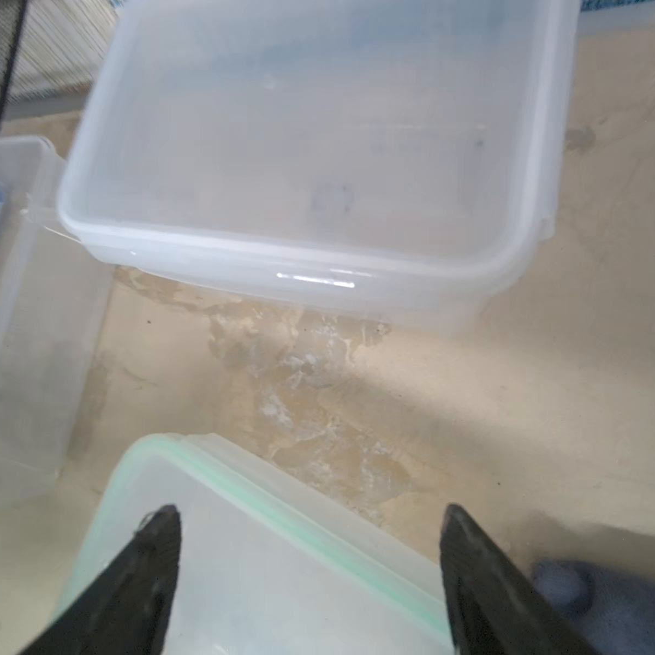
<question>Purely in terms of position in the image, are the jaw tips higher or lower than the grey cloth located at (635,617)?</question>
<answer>Higher.</answer>
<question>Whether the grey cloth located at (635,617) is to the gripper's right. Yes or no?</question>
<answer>Yes.</answer>
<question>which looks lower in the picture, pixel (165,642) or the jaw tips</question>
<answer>Pixel (165,642).</answer>
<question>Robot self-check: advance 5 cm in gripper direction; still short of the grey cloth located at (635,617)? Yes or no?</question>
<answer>No.</answer>
